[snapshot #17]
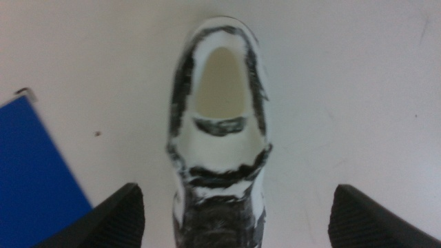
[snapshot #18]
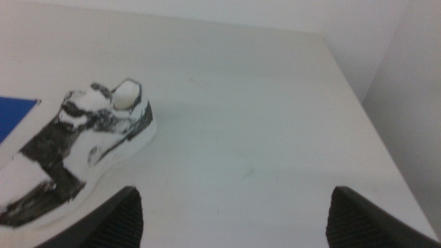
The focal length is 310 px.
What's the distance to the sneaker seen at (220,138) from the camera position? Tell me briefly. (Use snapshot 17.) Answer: About 5.5 in from the camera.
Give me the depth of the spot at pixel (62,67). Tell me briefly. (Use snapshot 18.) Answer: 16.6 in, roughly.
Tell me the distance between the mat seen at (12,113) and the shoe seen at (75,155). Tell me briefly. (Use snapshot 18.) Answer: Around 5.6 in.
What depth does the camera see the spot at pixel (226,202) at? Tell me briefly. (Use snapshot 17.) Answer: About 6.0 in.
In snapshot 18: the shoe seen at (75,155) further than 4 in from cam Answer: Yes
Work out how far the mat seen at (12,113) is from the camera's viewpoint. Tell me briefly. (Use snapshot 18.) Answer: Around 13.4 in.
